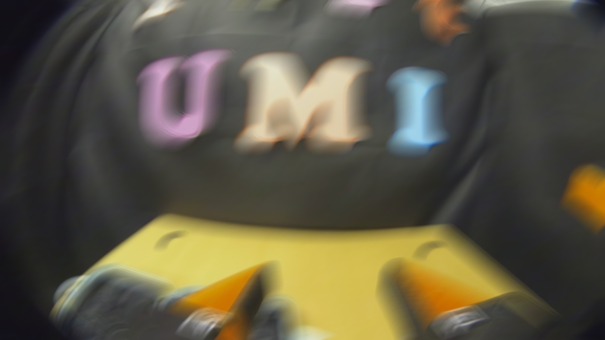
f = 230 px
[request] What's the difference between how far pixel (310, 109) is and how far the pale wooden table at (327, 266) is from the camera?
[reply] 9.7 cm.
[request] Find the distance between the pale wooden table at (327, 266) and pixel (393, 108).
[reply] 56.9 cm.
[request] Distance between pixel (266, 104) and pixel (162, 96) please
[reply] 35.7 cm.
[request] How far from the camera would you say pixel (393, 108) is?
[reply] 63.8 cm.
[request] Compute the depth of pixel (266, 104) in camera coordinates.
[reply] 61.1 cm.
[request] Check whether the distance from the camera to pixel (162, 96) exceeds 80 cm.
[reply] Nope.
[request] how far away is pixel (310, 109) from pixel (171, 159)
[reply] 47.6 cm.
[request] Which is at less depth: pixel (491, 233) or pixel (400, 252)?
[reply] Pixel (400, 252).
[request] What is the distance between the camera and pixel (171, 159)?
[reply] 63.5 cm.
